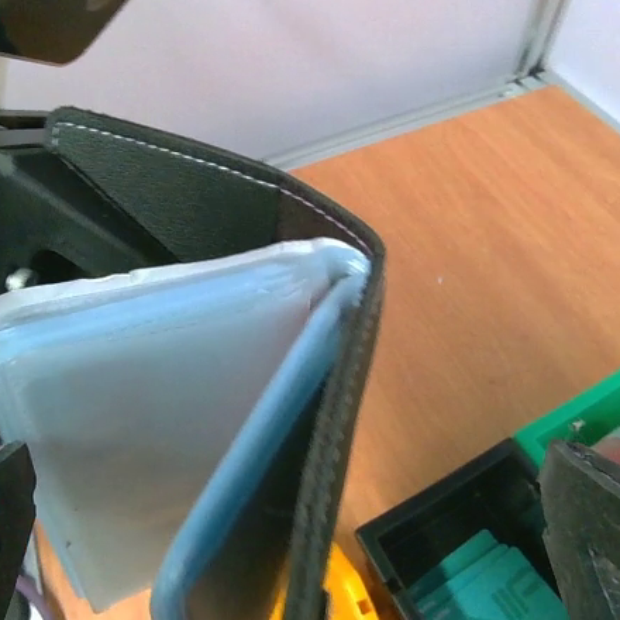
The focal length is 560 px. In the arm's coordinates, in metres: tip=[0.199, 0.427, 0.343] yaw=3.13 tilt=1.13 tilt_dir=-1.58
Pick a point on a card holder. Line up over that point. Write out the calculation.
Card holder: at (258, 268)
Going straight down, the gripper lands at: (285, 474)
Gap right in the image: about -0.004 m
Gap up in the image: about 0.027 m
Image right, in the arm's axes = (cos(yaw), sin(yaw)) = (cos(3.13), sin(3.13)) = (-1.000, 0.012)
Image up, in the arm's axes = (-sin(yaw), cos(yaw)) = (-0.012, -1.000)
Move = gap right * image right + gap up * image up = -0.004 * (-1.000, 0.012) + 0.027 * (-0.012, -1.000) = (0.004, -0.027) m
Target = tip + move = (0.199, 0.427) + (0.004, -0.027) = (0.203, 0.400) m
Length of the move = sqrt(0.004^2 + (-0.027)^2) = 0.027 m
Lined up already (within 0.02 m)? 0.027 >= 0.02, so no
